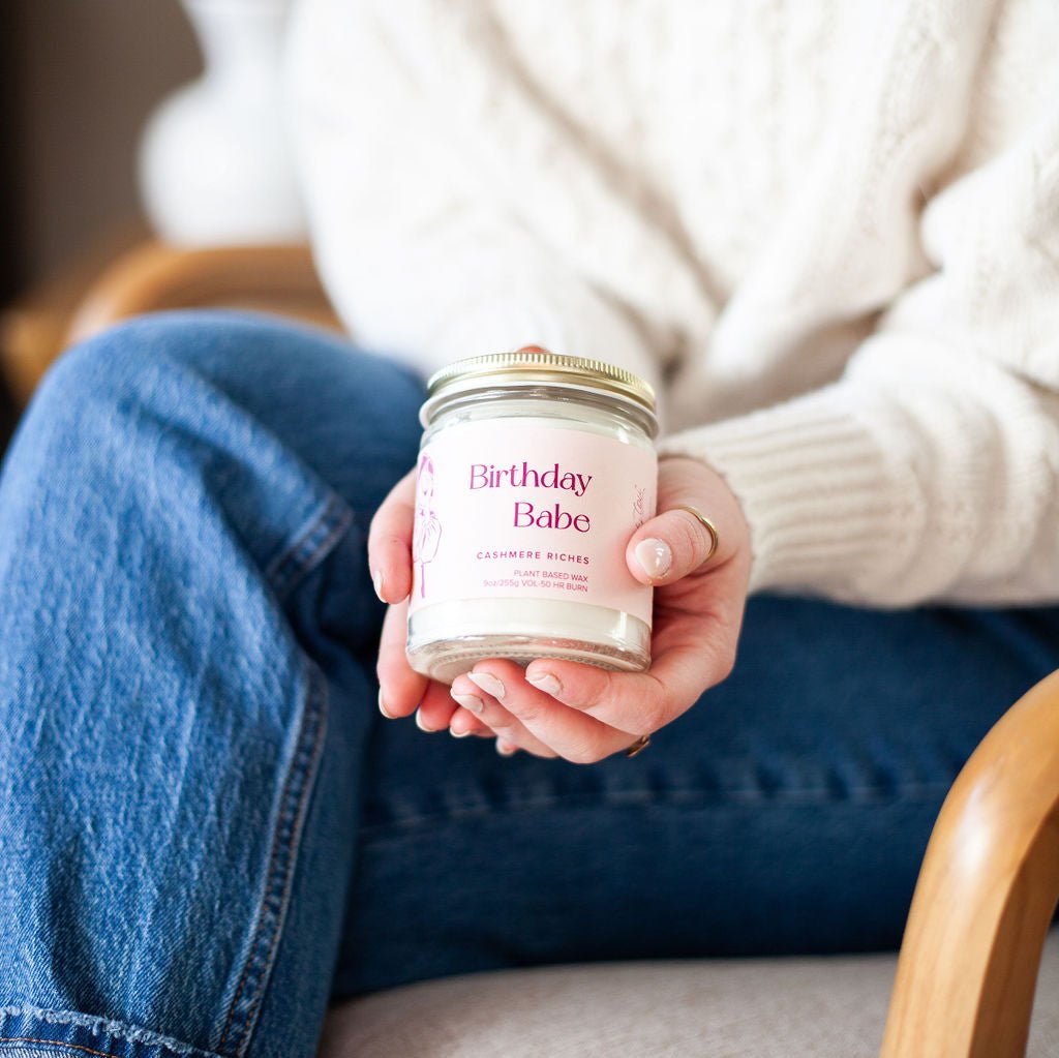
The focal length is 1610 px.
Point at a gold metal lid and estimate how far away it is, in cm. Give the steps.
Location: (537, 375)
Edges: (433, 375), (649, 386)
Apparent size = √((649 - 433)² + (386 - 375)²) = 216 px
Actual size ≈ 6.7 cm
Depth = focal length × actual size / apparent size = 1610 × 6.7 / 216 = 49.9 cm
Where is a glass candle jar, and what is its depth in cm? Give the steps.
Location: (532, 515)
Edges: (513, 658), (550, 353)
Apparent size = √((550 - 513)² + (658 - 353)²) = 307 px
Actual size ≈ 9.3 cm
Depth = focal length × actual size / apparent size = 1610 × 9.3 / 307 = 48.8 cm
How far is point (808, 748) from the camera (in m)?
0.631
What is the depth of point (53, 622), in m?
0.535
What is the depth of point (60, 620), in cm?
53.5
